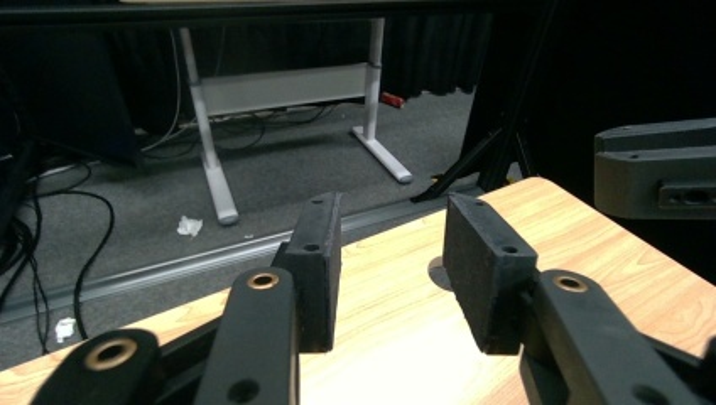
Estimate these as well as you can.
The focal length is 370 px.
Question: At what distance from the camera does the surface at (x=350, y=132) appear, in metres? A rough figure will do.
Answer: 1.9

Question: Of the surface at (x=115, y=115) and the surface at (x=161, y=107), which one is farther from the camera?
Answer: surface at (x=161, y=107)

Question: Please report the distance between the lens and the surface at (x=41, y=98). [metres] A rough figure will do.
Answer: 1.3

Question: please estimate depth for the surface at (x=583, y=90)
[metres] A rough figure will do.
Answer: 1.2

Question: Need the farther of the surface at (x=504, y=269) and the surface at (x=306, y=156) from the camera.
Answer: surface at (x=306, y=156)

